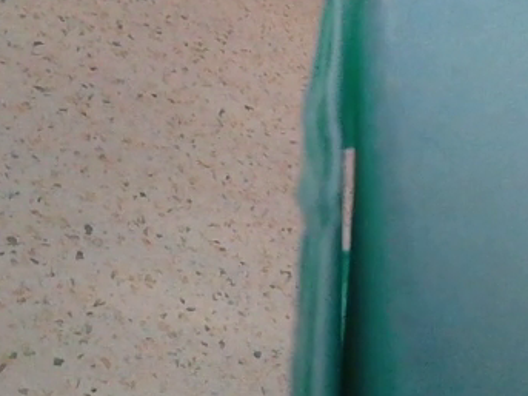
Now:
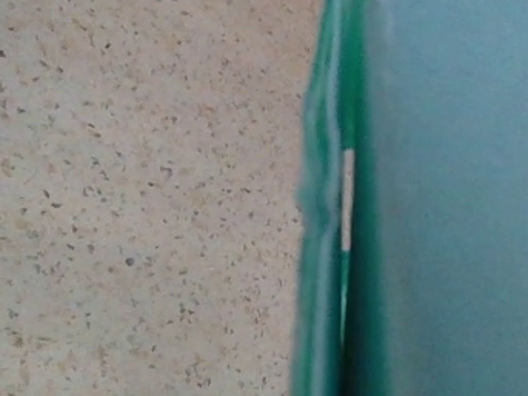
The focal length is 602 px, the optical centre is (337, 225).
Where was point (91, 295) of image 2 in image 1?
[224, 384]
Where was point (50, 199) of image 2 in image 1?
[185, 304]
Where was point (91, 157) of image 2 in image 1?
[218, 268]
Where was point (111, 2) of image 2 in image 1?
[229, 143]
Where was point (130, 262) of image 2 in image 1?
[257, 355]
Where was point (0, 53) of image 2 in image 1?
[142, 194]
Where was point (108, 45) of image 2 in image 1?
[228, 176]
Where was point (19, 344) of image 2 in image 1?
out of view
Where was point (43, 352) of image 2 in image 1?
out of view
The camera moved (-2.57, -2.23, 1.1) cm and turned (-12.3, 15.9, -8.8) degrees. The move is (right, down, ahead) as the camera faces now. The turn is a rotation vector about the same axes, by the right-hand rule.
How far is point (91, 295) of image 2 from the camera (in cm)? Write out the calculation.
In image 1: (224, 384)
Lens distortion: small
With the camera's turn undone = (224, 384) rotated by (12.3, -15.9, 8.8) degrees = (28, 226)
Parallax in y = 226 - 295 = -69 px
Pixels from centre = 226 - 225 = 1 px
Depth = (focal length * move down - pixels from centre * move ahead) / parallax = (602 * (-2.23) - 1 * 1.1) / (-69) = (-1342.46 - 1.1) / (-69) = -1343.56 / (-69) = 19.5 cm
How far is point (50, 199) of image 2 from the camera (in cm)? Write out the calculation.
In image 1: (185, 304)
Lens distortion: small
With the camera's turn undone = (185, 304) rotated by (12.3, -15.9, 8.8) degrees = (-13, 134)
Parallax in y = 134 - 199 = -65 px
Pixels from centre = 134 - 225 = -91 px
Depth = (focal length * move down - pixels from centre * move ahead) / parallax = (602 * (-2.23) - (-91) * 1.1) / (-65) = (-1342.46 - (-100.1)) / (-65) = -1242.36 / (-65) = 19.1 cm
